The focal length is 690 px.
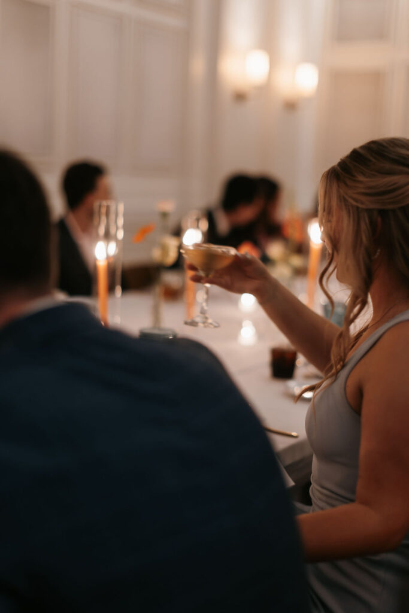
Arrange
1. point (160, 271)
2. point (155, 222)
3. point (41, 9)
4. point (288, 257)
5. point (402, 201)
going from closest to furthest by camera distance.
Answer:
1. point (402, 201)
2. point (160, 271)
3. point (288, 257)
4. point (41, 9)
5. point (155, 222)

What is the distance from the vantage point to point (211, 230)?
4.70 meters

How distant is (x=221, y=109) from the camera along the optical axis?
18.9ft

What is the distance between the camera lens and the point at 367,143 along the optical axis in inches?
47.3

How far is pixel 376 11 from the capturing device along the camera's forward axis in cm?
662

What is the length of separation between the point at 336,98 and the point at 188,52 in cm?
209

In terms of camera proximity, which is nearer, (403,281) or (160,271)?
(403,281)

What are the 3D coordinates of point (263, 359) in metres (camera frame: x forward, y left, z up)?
(2.35, -0.20, -0.18)

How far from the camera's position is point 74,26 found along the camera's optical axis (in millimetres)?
4617

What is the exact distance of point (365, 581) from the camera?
1.18 meters

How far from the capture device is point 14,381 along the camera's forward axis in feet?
1.98

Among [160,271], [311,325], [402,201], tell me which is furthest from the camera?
[160,271]

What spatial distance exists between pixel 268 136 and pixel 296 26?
1.04 metres

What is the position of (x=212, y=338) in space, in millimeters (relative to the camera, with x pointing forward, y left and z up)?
(2611, -29, -121)

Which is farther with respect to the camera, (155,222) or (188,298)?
(155,222)

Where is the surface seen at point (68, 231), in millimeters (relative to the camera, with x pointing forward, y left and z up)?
(3426, 674, 369)

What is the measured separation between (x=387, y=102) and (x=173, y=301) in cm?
436

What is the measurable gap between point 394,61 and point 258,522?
22.1 ft

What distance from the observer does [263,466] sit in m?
0.71

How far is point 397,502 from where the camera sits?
103 centimetres

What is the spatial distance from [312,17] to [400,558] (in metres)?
6.35

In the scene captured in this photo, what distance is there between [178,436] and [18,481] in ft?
0.51

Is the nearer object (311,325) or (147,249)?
(311,325)
